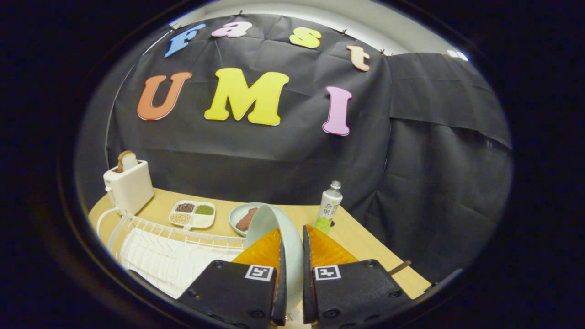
How far is the point at (352, 210) from me, looking through this camera, in centimeters? Roughly is fine. Say it as you would aloud. -> Eighty-eight centimetres.
Estimate depth: the small bowl at (237, 214). In centimeters, please. Roughly is fine. Say it as you would aloud. (Use missing if it's out of view.) -> Forty-seven centimetres.
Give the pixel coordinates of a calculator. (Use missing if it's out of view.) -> missing
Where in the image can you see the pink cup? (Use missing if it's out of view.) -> missing
Compute the depth of the tabletop at (366, 247) in camera coordinates. In centimeters, please. Roughly is fine. Say it as you would aloud. (Use missing if it's out of view.) -> Thirty-nine centimetres.
